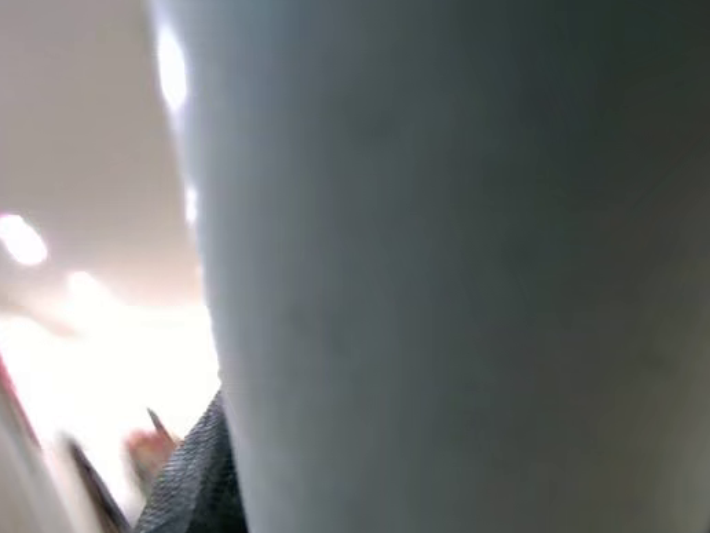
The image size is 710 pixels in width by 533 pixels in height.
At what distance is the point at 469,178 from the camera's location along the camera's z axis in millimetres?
71

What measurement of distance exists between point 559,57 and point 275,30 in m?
0.035

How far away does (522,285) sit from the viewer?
0.225 feet

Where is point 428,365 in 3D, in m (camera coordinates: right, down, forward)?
(0.009, 0.012, 0.068)

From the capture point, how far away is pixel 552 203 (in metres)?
0.070

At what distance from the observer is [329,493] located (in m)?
0.072

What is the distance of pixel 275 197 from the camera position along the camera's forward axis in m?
0.076

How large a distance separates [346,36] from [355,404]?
0.154 ft

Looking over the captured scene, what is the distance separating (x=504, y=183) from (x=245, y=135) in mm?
35

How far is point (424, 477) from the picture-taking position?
0.231 feet

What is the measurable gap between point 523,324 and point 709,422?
0.029 m

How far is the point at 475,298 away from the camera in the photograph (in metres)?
0.072

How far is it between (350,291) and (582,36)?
4.1 cm

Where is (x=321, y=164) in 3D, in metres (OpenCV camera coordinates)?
(-0.005, -0.014, 0.076)

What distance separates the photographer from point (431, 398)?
6.8cm

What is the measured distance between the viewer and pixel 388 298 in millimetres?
75

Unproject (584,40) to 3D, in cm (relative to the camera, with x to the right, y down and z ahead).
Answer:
(2.5, -2.5, 6.2)

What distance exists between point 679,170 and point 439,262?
0.104 feet
